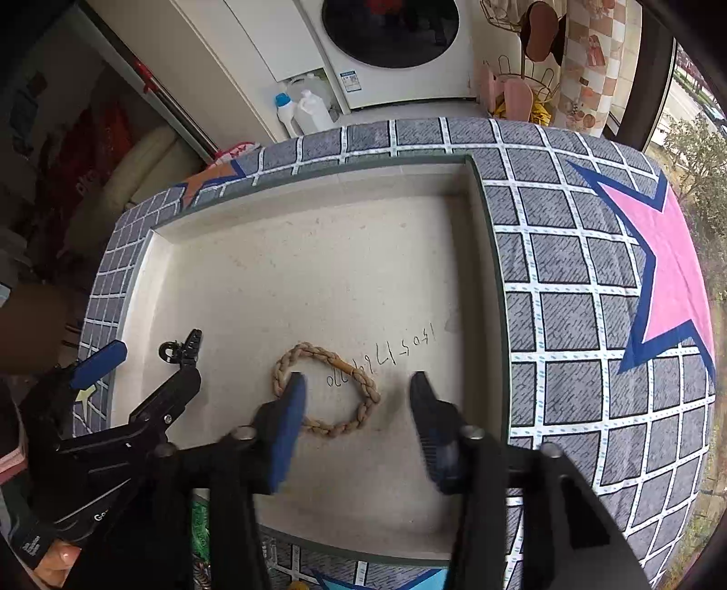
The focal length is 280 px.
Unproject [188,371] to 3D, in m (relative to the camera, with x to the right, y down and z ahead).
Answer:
(-0.097, 0.035, 0.139)

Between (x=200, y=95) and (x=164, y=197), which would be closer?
(x=164, y=197)

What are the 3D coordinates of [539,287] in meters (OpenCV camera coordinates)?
(0.104, -0.013, 0.134)

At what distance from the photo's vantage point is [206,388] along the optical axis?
174mm

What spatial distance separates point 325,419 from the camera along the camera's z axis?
14.3 centimetres

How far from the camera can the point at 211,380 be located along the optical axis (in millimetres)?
175

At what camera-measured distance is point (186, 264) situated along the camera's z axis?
0.741ft

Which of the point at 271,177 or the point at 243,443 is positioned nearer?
the point at 243,443

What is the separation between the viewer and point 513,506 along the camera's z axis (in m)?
0.10

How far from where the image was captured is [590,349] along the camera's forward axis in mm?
114

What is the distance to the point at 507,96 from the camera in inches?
26.74

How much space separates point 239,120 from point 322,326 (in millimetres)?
1071

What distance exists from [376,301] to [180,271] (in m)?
0.19

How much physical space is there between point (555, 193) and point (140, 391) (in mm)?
384

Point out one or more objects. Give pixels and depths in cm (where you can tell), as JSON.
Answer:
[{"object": "pink star", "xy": [663, 282]}, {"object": "tray", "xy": [318, 182], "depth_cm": 17.1}, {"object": "grey checked cloth", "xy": [567, 272], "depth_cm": 13.0}, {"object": "bracelet", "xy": [318, 351]}, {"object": "clip", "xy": [182, 352], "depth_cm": 16.9}]

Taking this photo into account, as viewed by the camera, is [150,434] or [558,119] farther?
[558,119]

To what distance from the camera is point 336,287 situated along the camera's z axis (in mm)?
168

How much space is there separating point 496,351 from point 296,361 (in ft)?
0.35
